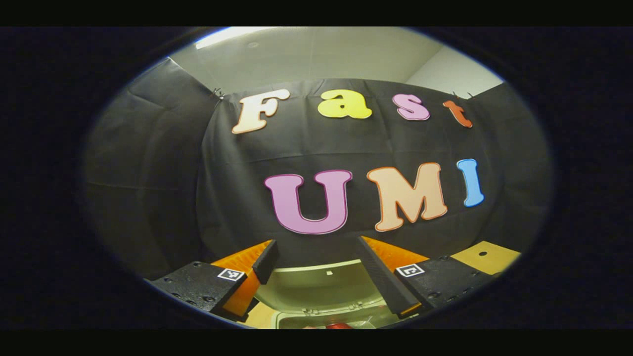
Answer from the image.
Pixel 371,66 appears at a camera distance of 62 inches.
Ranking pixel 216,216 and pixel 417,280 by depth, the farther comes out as pixel 216,216.
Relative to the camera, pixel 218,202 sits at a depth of 23 inches.
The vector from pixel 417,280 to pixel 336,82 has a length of 37 inches.
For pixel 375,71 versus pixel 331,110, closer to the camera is pixel 331,110.
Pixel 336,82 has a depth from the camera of 28 inches.
